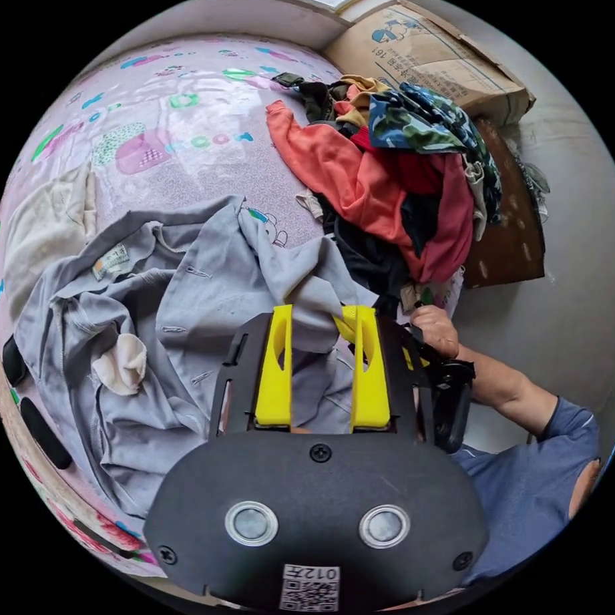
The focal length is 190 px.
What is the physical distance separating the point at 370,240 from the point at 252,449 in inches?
18.98

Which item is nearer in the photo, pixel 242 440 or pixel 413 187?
pixel 242 440

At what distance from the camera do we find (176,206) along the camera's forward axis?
0.260m

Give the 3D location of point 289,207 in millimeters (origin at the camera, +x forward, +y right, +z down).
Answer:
(381, -41, -221)

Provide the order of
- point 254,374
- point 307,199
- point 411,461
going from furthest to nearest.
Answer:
point 307,199 > point 254,374 > point 411,461

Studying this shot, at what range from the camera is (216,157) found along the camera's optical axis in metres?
0.297

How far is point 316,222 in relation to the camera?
1.363 ft

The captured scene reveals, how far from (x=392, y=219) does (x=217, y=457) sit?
54.0 cm

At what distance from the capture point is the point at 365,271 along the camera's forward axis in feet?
1.432

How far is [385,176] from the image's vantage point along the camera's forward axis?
14.74 inches

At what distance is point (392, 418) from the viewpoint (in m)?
0.060

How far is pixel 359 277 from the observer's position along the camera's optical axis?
0.439 m

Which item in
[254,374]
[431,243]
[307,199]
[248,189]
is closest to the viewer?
[254,374]

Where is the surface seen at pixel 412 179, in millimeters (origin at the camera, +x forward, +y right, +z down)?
(365, 261, -327)

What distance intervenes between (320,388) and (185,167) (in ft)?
1.701

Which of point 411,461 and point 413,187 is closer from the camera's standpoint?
point 411,461

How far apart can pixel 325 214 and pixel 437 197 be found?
31.4 centimetres

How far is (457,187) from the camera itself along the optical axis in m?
0.332

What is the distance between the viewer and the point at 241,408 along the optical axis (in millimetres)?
65

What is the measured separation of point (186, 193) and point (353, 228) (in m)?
0.375

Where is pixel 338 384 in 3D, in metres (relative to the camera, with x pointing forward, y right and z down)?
(0.381, 0.065, 0.167)

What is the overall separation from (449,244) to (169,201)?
2.282 feet
